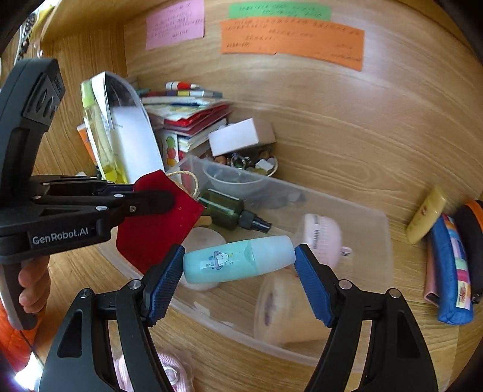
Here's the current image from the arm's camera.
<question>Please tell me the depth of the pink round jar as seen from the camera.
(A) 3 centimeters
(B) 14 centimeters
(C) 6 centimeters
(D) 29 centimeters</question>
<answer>(B)</answer>
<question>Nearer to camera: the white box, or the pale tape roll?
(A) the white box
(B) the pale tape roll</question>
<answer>(B)</answer>
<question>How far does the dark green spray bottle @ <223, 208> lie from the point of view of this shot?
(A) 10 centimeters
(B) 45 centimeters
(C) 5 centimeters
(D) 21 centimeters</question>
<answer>(D)</answer>
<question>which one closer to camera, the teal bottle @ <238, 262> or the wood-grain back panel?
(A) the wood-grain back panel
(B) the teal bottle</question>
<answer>(B)</answer>
